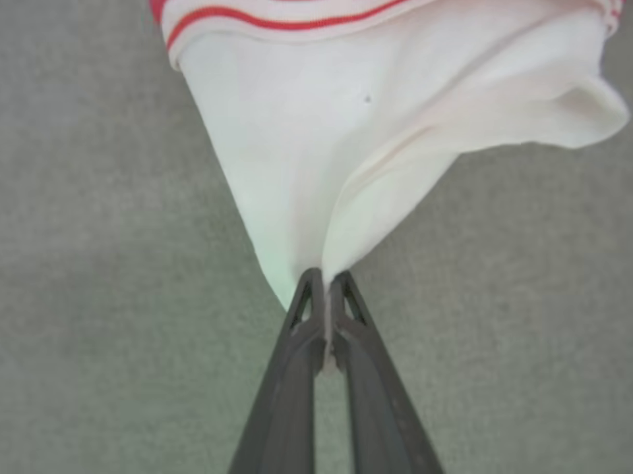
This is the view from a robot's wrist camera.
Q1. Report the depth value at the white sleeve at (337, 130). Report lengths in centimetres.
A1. 11.9 centimeters

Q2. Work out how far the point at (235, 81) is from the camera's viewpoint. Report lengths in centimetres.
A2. 12.1 centimeters

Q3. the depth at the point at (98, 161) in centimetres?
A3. 14.3 centimeters

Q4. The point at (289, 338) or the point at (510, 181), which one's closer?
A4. The point at (289, 338)

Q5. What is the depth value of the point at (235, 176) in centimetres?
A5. 12.2 centimeters

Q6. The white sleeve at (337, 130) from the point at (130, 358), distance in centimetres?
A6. 12.6 centimeters

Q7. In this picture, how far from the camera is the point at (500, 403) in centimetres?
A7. 12.6 centimeters

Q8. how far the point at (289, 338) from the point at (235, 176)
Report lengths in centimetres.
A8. 7.1 centimeters

